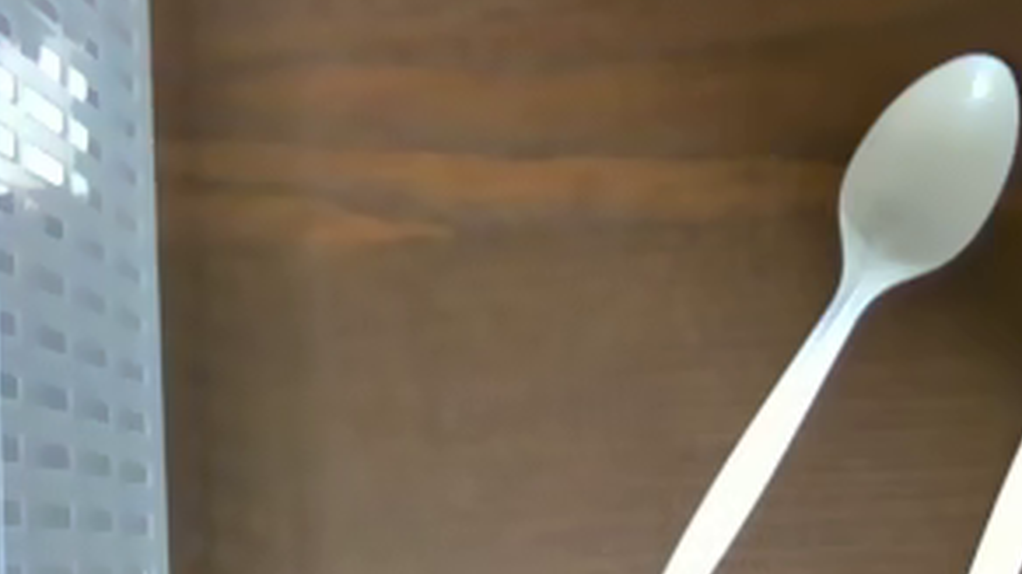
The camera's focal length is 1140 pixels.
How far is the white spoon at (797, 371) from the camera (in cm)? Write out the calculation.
True span: about 15.6 cm
Endpoints: (665, 570), (1003, 63)
Span in the image = sqrt((1003 - 665)^2 + (570 - 63)^2) = 609 px
Depth = focal length * true span / span in the image = 1140 * 15.6 / 609 = 29.2 cm
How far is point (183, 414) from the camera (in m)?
0.312
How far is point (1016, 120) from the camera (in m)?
0.301
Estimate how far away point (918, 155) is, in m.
0.291
